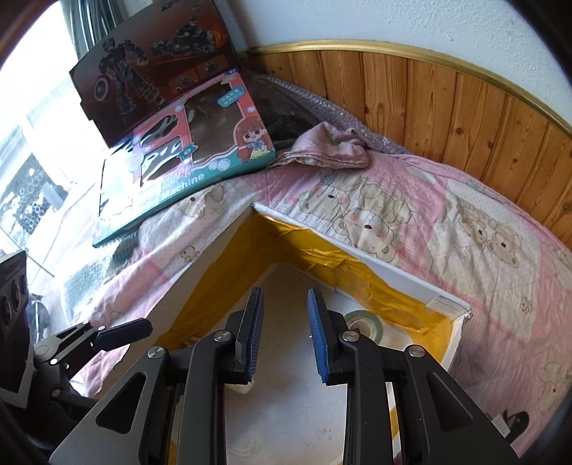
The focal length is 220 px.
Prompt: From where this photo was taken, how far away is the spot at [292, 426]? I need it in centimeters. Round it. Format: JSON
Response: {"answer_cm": 18}

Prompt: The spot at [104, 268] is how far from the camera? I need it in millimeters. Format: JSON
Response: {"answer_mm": 370}

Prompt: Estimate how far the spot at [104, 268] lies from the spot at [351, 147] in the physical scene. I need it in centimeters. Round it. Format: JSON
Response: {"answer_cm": 59}

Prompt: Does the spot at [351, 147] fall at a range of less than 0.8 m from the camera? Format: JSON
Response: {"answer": true}

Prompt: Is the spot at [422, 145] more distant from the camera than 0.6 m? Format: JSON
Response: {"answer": false}

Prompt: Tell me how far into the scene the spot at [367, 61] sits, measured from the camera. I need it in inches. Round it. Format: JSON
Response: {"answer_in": 12}

